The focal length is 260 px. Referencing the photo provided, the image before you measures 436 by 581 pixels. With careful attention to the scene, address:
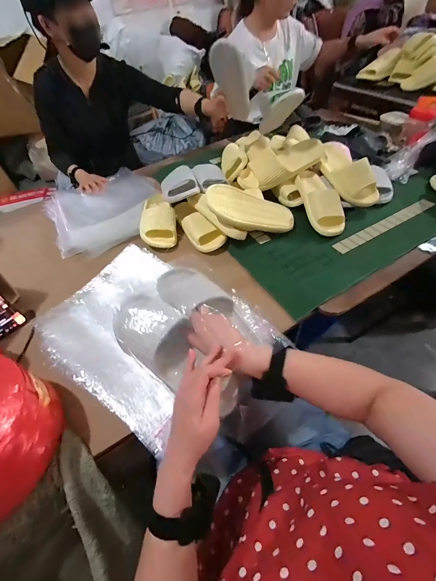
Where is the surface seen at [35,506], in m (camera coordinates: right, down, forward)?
(-0.292, 0.346, 0.409)

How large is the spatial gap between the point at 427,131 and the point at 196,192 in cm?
101.7

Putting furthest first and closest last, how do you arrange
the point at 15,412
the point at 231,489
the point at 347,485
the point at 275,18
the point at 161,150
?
1. the point at 161,150
2. the point at 275,18
3. the point at 231,489
4. the point at 15,412
5. the point at 347,485

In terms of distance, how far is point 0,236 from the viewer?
88.2 centimetres

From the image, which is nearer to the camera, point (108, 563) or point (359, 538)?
point (359, 538)

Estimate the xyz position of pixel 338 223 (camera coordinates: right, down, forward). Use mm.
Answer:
(345, -192, 736)

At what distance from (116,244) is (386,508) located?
31.82 inches

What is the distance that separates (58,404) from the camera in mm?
480

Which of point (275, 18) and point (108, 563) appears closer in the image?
point (108, 563)

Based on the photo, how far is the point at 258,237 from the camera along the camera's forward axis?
753 mm

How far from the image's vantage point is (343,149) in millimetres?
914

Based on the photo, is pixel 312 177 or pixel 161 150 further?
pixel 161 150

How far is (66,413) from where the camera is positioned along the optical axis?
0.473 m

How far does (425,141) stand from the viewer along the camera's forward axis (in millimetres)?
1057

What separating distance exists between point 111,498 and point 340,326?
1.250 meters

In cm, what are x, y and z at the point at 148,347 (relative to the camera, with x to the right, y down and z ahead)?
(-11.4, 9.4, 41.9)

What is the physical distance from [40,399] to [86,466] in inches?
5.43

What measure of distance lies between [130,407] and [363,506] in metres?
0.360

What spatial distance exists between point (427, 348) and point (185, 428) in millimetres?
1387

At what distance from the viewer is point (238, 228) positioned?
69.2 centimetres

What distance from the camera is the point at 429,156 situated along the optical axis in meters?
0.981

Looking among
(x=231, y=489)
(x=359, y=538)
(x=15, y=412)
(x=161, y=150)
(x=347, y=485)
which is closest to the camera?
(x=359, y=538)

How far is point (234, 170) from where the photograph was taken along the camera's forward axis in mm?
872
